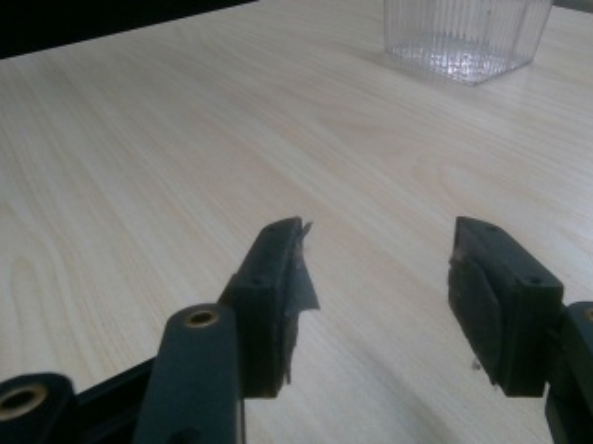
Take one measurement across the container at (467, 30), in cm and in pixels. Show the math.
Physical size ≈ 11.9 cm
Opposite edges: (384, 42), (538, 42)
Size in the image = 538 - 384 = 154 px
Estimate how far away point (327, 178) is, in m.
0.215
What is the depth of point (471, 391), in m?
0.130
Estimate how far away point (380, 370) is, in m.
0.136
